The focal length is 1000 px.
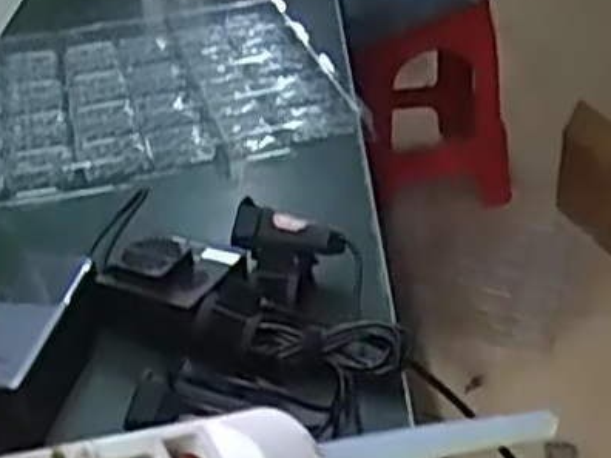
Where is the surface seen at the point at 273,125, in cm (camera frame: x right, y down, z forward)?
(-2.9, -9.3, 90.3)

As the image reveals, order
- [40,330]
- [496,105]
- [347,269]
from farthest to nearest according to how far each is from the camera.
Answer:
1. [496,105]
2. [347,269]
3. [40,330]

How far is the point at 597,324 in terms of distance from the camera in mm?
1919

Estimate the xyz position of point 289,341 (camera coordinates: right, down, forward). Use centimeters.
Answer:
(-1.0, 7.0, 62.5)

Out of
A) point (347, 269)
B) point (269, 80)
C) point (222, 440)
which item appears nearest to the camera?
point (222, 440)

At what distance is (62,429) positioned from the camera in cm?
61.2

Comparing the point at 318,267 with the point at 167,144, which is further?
the point at 167,144

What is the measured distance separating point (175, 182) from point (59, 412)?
0.894ft

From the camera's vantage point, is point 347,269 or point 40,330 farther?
point 347,269

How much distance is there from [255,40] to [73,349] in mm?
523

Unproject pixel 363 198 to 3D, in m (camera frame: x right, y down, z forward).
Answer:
(0.050, -0.027, 0.869)

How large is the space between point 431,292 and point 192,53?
3.501 feet

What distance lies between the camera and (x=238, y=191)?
0.873 metres

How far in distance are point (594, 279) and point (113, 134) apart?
47.91 inches

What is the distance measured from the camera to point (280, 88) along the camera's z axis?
96.0 centimetres

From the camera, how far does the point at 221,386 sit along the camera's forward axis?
0.564 m

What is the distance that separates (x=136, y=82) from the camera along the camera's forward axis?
100.5cm

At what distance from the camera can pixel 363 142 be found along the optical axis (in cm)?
87.9

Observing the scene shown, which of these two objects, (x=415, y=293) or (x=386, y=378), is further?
(x=415, y=293)

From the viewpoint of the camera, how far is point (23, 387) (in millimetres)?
572

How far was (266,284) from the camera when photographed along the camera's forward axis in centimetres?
66.2

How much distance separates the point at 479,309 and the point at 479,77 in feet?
2.001

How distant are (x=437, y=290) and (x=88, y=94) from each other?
3.828ft
